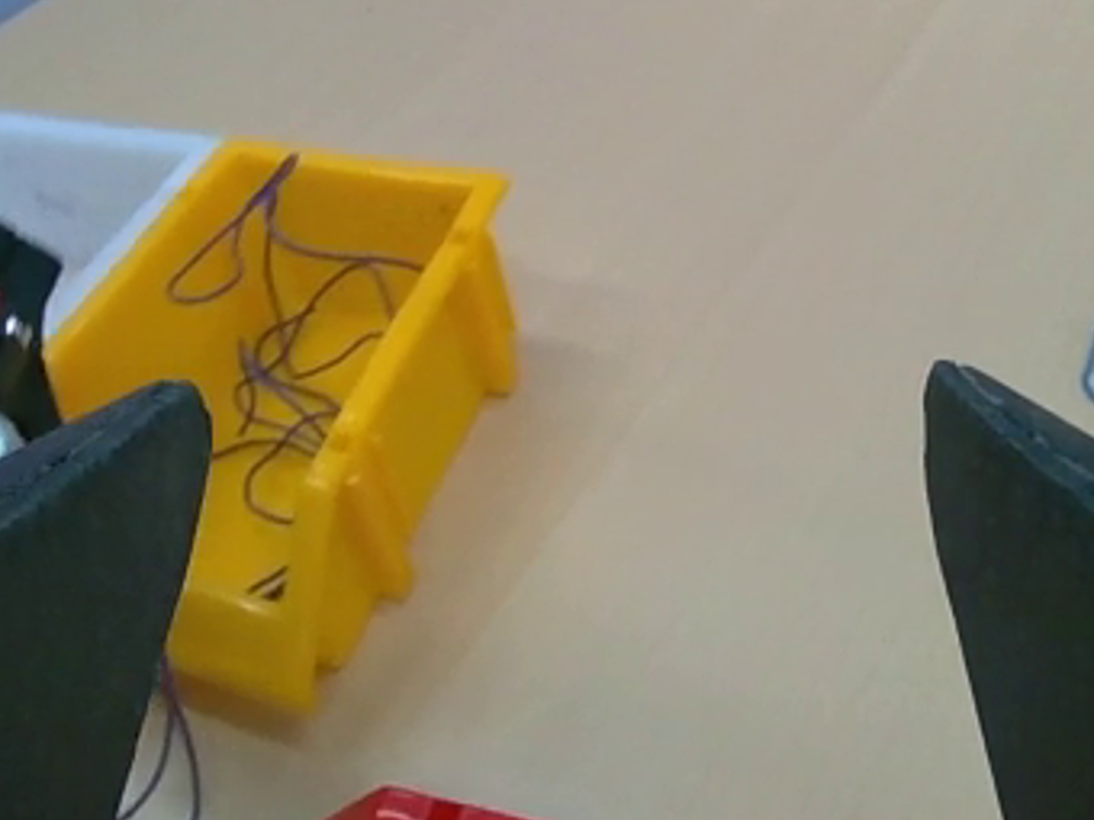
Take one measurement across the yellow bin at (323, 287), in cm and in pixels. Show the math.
Physical span ≈ 13.0 cm
Edges: (88, 297), (438, 475)
Apparent span = √((438 − 88)² + (475 − 297)²) = 393 px
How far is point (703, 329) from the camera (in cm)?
48.2
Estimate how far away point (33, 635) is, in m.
0.104
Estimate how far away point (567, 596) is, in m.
0.402
